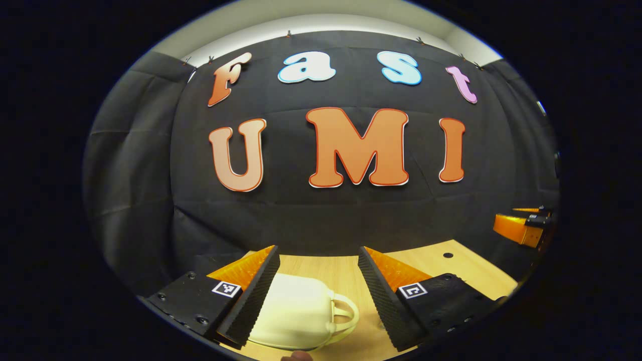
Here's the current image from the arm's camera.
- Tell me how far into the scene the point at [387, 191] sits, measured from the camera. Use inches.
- approx. 21.8 in
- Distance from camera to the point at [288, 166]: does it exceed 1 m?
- nope
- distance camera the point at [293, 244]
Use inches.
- approx. 26.8 in
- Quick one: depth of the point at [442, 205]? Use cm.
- approx. 52.9 cm
